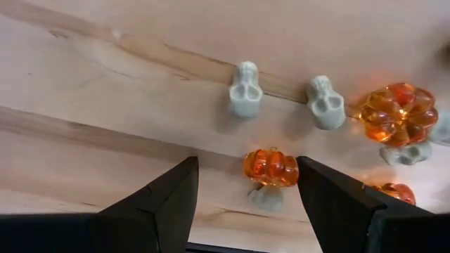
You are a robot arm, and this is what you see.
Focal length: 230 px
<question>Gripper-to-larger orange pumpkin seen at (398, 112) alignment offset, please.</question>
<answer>47 millimeters to the right / 33 millimeters up</answer>
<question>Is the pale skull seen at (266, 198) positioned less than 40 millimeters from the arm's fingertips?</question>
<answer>yes</answer>
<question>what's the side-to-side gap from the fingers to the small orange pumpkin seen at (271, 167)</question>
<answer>7 millimeters to the right</answer>
